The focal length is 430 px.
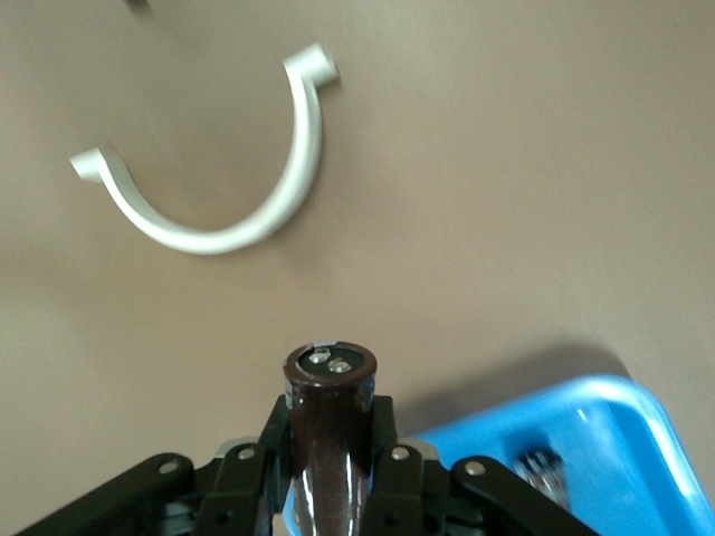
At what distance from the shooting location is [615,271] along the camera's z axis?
0.878 feet

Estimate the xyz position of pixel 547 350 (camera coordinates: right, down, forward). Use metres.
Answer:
(0.123, 0.051, 0.284)

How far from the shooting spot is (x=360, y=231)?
0.972ft

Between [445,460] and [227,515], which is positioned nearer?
[227,515]

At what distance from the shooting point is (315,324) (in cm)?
31.5

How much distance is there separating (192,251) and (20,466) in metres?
0.283

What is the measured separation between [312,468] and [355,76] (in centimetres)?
23.8

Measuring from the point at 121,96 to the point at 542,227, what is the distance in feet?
1.018

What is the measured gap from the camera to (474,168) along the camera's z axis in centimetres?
27.4

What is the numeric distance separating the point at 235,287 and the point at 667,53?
1.016ft

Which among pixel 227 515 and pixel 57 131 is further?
pixel 57 131

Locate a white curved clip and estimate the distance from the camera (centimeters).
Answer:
(208, 241), 29.4 centimeters

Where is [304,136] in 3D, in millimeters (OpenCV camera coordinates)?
(-35, -84, 268)

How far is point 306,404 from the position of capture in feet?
0.426

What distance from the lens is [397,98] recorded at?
27.6 cm

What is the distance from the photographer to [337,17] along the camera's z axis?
275mm

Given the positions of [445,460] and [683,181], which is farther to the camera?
[445,460]

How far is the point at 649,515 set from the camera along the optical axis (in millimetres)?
287
